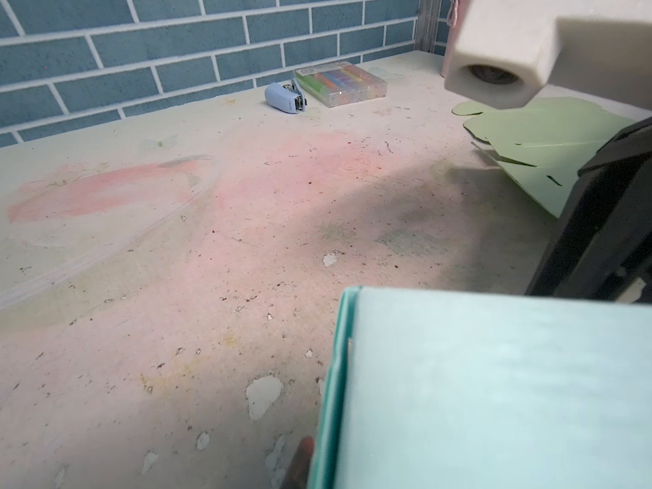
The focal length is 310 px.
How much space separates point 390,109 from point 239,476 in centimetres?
44.2

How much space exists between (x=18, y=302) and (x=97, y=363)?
0.295 ft

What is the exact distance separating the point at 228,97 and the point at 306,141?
8.28 inches

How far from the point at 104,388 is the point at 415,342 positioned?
0.178m

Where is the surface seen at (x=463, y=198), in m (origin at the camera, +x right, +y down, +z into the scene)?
(0.126, -0.037, 0.278)

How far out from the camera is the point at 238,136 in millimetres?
401

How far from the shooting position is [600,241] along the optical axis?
0.097 m

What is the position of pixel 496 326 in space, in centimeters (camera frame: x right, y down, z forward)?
(3.6, 1.6, 6.2)

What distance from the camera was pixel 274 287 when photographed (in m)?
0.210

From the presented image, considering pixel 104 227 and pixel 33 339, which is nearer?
pixel 33 339

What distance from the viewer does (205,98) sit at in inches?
21.63

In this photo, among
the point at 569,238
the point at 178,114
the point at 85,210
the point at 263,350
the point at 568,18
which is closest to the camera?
the point at 568,18

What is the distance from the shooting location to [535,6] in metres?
0.093

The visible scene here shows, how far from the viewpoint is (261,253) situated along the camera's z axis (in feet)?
0.778

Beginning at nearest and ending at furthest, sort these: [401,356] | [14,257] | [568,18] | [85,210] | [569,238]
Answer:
[401,356], [568,18], [569,238], [14,257], [85,210]

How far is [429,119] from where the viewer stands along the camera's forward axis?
0.417m

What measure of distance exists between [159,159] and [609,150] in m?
0.389

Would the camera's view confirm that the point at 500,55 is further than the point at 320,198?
No

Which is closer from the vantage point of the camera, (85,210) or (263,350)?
(263,350)

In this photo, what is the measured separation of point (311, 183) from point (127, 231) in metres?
0.163

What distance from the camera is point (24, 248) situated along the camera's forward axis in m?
0.258

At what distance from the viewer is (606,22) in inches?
3.47

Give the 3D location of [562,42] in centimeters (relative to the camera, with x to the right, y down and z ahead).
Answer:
(7.3, -5.8, 9.8)
